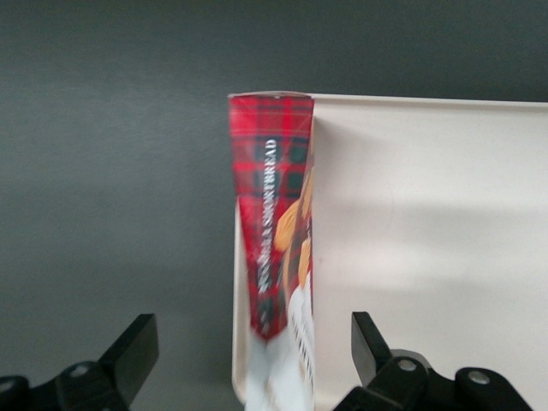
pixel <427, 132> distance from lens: 25 cm.
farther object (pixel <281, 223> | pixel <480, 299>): Pixel <480, 299>.
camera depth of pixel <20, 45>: 26 cm.
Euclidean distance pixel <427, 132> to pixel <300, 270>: 15 cm.
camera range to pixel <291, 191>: 16 cm.
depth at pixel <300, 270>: 20 cm.
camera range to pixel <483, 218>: 26 cm.
